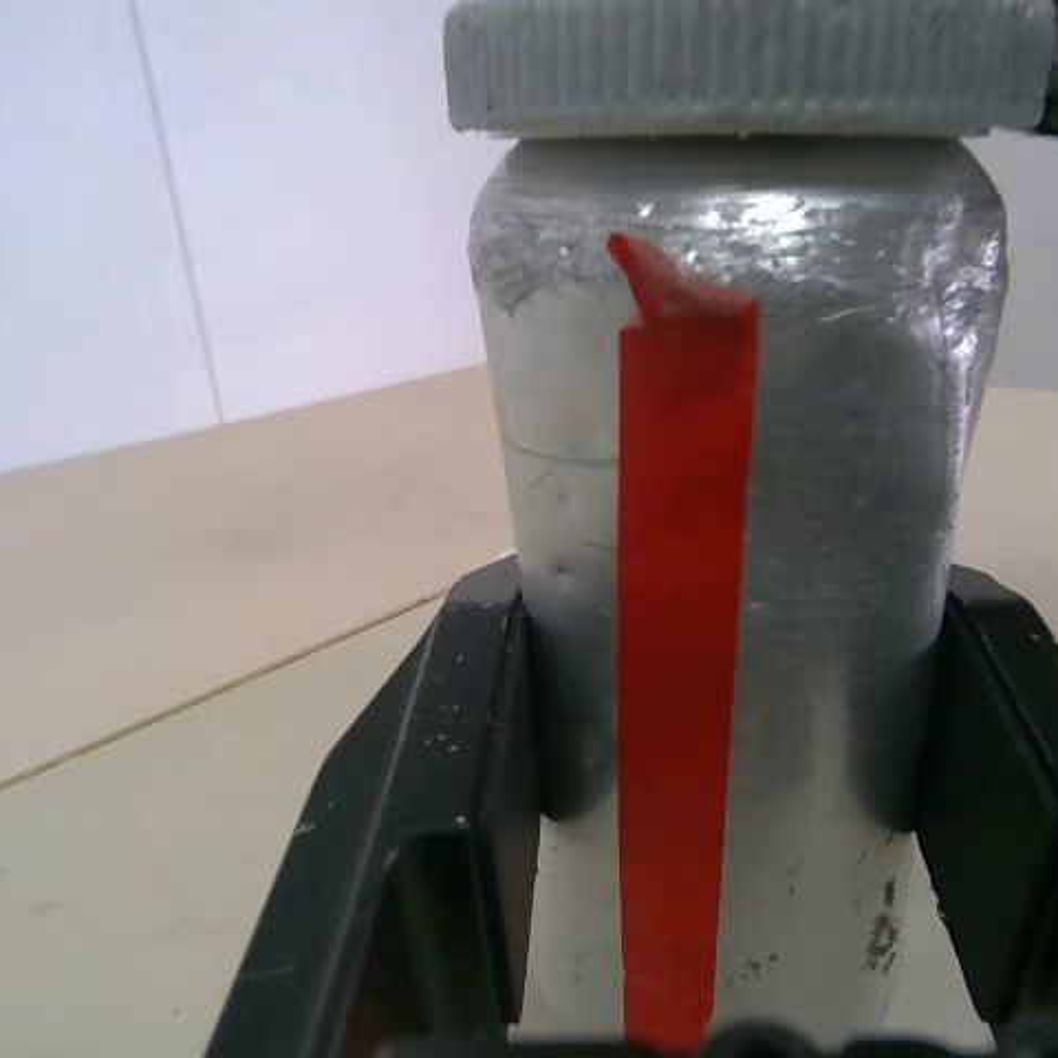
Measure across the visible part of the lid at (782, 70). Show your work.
Actual size ≈ 4.3 cm
Opposite edges: (446, 70), (1048, 70)
Apparent size = 1048 − 446 = 602 px
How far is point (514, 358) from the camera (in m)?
0.068
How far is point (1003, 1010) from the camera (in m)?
0.068
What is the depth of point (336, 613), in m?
0.326
